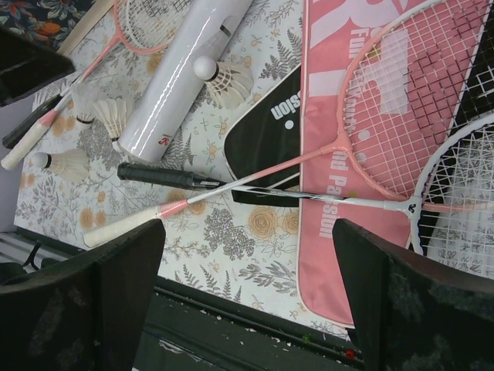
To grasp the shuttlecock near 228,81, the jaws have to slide left.
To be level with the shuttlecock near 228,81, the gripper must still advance 10 inches.
